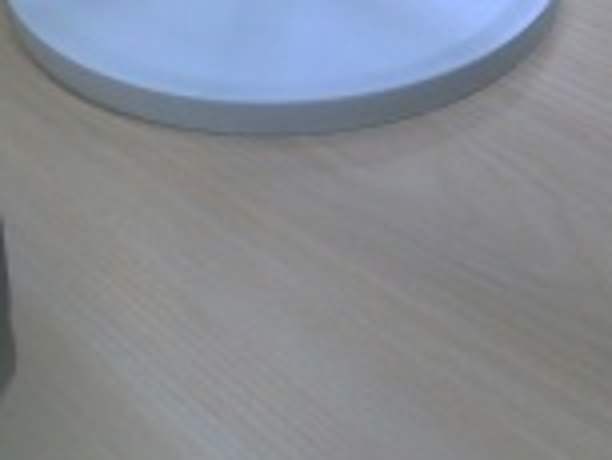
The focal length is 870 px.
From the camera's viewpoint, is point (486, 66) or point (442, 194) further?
point (486, 66)

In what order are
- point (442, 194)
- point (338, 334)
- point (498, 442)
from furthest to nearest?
point (442, 194) > point (338, 334) > point (498, 442)

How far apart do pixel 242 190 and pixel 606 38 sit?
14.1cm

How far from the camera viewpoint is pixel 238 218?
0.780 ft

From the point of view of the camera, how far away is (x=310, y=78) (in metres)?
0.261

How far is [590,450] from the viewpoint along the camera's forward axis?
18.8 cm

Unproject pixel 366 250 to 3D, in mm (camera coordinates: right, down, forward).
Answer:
(16, 5, 229)

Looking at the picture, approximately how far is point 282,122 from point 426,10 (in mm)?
69

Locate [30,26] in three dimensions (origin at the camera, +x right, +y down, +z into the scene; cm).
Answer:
(-9.1, -6.8, 28.5)

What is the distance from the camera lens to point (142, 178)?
24.9 centimetres

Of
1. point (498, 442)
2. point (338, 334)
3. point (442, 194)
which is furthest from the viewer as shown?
point (442, 194)

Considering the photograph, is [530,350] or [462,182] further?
[462,182]

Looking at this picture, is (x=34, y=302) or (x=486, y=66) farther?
(x=486, y=66)

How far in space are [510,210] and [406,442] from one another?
77 mm

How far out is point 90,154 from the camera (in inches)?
10.13

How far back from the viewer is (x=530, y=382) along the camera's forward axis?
0.200m

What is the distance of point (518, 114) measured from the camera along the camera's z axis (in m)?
0.265

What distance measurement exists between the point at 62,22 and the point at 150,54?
0.038 metres

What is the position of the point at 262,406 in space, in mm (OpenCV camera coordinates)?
(-10, 39, 198)

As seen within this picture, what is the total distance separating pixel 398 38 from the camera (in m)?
0.274

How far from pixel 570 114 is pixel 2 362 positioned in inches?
8.33

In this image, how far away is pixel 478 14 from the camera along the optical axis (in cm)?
28.3
